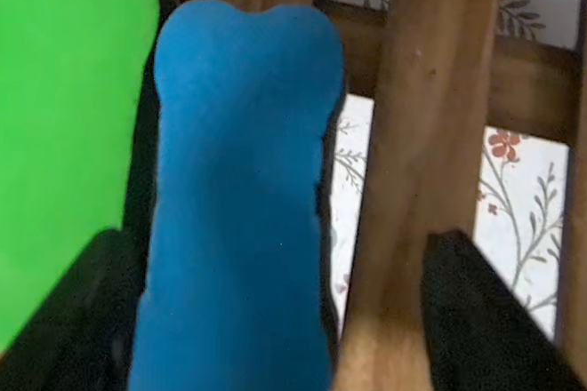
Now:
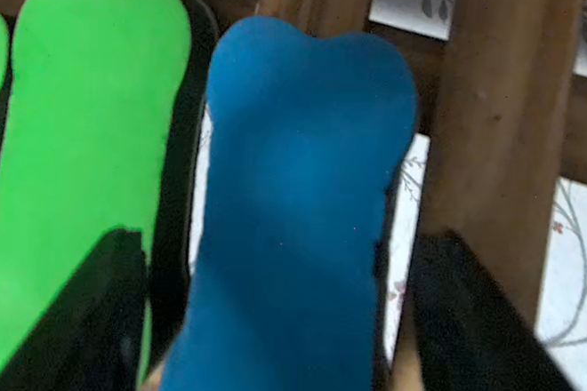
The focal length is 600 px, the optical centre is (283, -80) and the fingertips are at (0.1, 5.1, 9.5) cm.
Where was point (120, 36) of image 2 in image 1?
[92, 10]
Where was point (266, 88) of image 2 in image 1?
[211, 58]
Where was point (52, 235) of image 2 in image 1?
[27, 199]
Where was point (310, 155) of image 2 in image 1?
[254, 110]
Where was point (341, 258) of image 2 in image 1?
[286, 200]
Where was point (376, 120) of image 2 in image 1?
[311, 78]
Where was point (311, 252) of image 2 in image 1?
[259, 196]
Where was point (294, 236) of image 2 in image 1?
[244, 183]
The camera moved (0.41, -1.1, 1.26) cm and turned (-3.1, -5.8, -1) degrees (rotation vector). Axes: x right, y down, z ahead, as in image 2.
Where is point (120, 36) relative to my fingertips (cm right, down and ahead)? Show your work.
Same point in image 1: (92, 10)
Lens distortion: small
Without the rotation = (92, 10) rotated by (3.1, 5.8, 1) degrees = (157, -28)
Shift in y = -28 - 36 = -64 px
Pixels from centre = -28 - (-80) = 52 px
Depth = (focal length × move down - pixels from centre × move ahead) / shift = (600 × (-1.1) - 52 × 1.26) / (-64) = (-660 - 65.52) / (-64) = -725.52 / (-64) = 11.3 cm
Right of the camera = (x - centre x) × depth / focal length = (120 - 283) × 11.3 / 600 = -3.1 cm
Down from the camera = (y - centre y) × depth / focal length = (36 - (-80)) × 11.3 / 600 = 2.2 cm
Offset = (right, down, depth) - fingertips = (-3.1, 2.2, 11.3) - (0.1, 5.1, 9.5) = (-3.2, -2.9, 1.8) cm
Would the fingertips close on that exact spot? no
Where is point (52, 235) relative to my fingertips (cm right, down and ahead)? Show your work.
Same point in image 1: (27, 199)
Lens distortion: small
Without the rotation = (27, 199) rotated by (3.1, 5.8, 1) degrees = (97, 147)
Shift in y = 147 - 235 = -88 px
Pixels from centre = 147 - (-80) = 227 px
Depth = (focal length × move down - pixels from centre × move ahead) / shift = (600 × (-1.1) - 227 × 1.26) / (-88) = (-660 - 286.02) / (-88) = -946.02 / (-88) = 10.8 cm
Right of the camera ≈ -4.2 cm
Down from the camera ≈ 5.3 cm
Offset = (right, down, depth) - fingertips = (-4.2, 5.3, 10.8) - (0.1, 5.1, 9.5) = (-4.3, 0.2, 1.3) cm
Would the fingertips close on that exact spot? maybe
